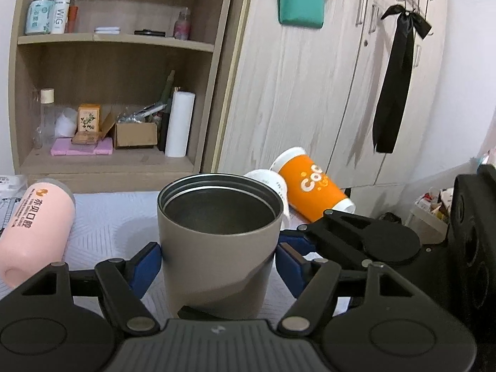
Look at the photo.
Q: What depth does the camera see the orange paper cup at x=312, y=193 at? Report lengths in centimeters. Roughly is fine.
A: Roughly 37 cm from the viewpoint.
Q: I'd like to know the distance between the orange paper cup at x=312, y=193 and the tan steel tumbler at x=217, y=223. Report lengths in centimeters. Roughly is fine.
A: Approximately 24 cm.
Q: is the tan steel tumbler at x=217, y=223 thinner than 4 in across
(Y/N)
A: Y.
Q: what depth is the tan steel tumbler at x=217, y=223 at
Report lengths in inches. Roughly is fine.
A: It's roughly 7 in from the lens.
